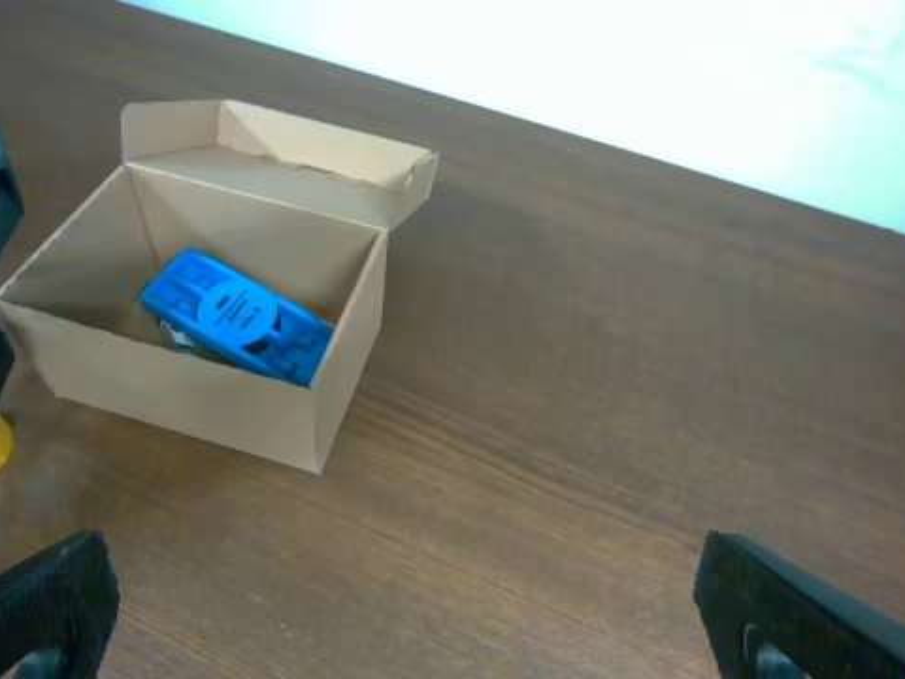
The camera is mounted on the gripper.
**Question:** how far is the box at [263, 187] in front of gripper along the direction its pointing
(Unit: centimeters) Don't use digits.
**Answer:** thirty-six centimetres

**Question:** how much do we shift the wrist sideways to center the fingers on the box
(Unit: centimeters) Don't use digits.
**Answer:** eleven centimetres to the left

